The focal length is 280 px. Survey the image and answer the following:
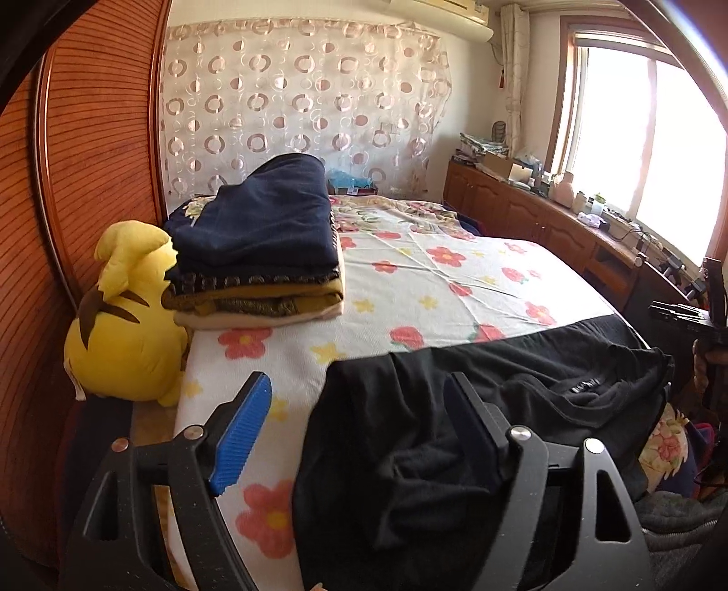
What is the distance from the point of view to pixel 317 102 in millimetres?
1567

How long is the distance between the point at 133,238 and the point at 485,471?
0.566 meters

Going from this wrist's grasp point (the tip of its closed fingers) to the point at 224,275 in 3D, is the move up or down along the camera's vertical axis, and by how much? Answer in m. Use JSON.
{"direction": "up", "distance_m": 0.062}

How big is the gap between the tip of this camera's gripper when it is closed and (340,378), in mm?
66

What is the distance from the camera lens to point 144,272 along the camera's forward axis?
39.8 cm

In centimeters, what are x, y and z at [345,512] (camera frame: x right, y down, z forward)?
(-0.7, 12.0, 13.1)

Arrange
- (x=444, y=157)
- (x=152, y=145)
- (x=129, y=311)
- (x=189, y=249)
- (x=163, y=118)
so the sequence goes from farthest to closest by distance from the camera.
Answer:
1. (x=444, y=157)
2. (x=163, y=118)
3. (x=152, y=145)
4. (x=129, y=311)
5. (x=189, y=249)

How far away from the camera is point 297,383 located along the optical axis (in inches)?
8.60

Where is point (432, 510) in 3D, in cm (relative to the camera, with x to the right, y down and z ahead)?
(4.3, 11.7, 12.5)

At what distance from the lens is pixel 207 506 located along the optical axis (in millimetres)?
44

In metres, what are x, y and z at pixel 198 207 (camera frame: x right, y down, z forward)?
(-0.686, -0.424, 1.028)

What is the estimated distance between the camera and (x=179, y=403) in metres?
0.186

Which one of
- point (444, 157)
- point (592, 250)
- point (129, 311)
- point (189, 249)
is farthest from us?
point (444, 157)

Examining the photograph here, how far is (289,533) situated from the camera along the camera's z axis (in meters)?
0.124

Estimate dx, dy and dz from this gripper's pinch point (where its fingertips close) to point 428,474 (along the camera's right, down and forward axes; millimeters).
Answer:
(44, 69, 17)

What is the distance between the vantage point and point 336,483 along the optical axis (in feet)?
0.483

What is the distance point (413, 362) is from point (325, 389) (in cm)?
6.9

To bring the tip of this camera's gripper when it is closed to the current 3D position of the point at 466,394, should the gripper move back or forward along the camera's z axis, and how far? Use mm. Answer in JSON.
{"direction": "back", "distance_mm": 39}

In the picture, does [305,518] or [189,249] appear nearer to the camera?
[305,518]

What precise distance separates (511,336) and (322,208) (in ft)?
0.842

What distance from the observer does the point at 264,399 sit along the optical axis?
105 millimetres

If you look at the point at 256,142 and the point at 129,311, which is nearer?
the point at 129,311

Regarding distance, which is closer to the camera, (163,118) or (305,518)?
(305,518)

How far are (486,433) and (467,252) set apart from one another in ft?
1.426

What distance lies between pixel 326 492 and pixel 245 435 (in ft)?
0.306

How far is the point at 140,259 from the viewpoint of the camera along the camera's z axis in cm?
39.2

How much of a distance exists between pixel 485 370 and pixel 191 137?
7.158 ft
